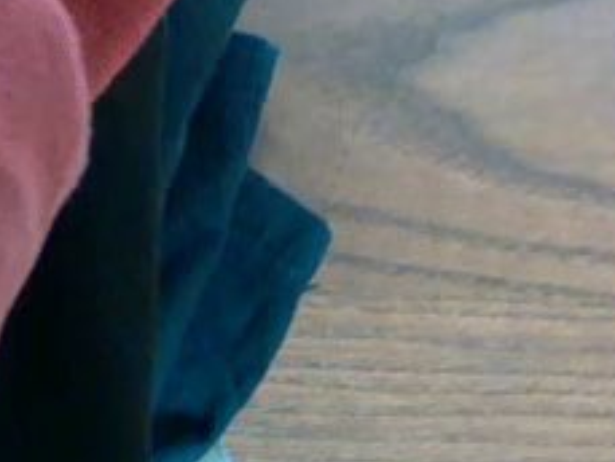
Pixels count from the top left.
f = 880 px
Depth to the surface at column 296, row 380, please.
about 224mm
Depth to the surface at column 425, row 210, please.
about 243mm
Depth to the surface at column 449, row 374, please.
about 237mm
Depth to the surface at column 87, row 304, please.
about 120mm
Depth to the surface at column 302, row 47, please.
about 241mm
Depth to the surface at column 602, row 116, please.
about 264mm
